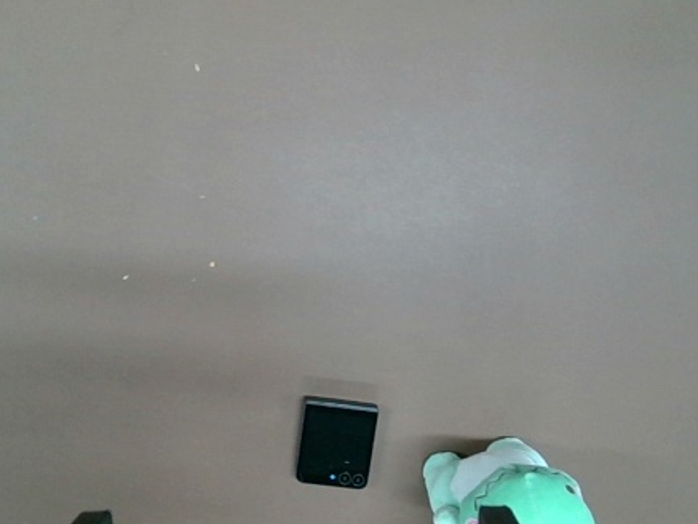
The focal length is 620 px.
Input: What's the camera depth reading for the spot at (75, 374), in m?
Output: 0.577 m
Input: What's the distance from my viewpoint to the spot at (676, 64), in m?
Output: 0.591 m
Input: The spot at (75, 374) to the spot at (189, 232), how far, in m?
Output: 0.175 m
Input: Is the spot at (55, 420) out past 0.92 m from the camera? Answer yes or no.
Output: no
